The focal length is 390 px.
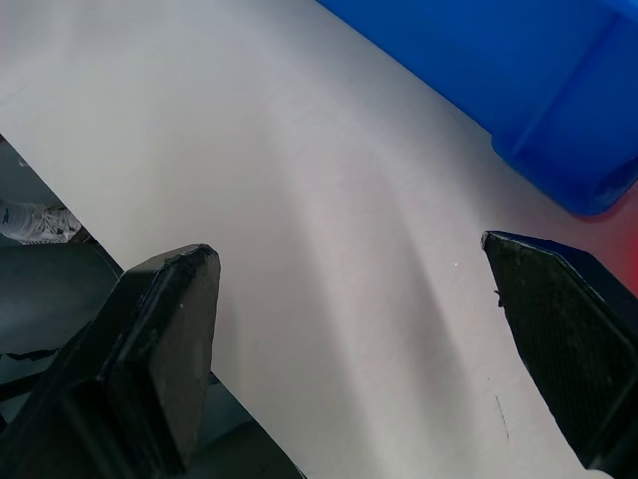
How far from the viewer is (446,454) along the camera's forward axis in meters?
0.133

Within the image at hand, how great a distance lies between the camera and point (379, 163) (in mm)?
181

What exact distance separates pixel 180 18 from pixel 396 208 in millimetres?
169

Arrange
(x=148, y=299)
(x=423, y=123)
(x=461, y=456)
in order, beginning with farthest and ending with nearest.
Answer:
(x=423, y=123), (x=461, y=456), (x=148, y=299)

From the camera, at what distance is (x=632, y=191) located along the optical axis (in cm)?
16.3

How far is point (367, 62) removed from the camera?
7.94 inches

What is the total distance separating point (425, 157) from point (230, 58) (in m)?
0.118

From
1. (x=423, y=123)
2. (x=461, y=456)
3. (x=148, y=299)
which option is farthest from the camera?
(x=423, y=123)

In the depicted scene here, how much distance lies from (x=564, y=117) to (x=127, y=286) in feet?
0.495

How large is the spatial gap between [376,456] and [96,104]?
22.0 centimetres

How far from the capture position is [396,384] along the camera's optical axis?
14.4 centimetres

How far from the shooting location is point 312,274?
0.165 m

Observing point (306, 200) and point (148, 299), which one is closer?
point (148, 299)

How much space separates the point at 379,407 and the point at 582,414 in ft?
0.283

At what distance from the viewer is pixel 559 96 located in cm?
13.5

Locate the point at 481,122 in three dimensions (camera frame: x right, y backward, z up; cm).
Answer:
(7.4, -17.6, 5.2)

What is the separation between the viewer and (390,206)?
17.2 cm

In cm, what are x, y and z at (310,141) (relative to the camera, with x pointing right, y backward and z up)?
(-0.4, -19.0, 4.6)

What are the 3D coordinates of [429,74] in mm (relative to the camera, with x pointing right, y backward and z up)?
(53, -186, 78)

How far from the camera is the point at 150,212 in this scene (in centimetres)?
18.4

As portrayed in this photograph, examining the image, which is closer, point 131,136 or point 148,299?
point 148,299

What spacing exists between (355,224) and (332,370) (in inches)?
2.44
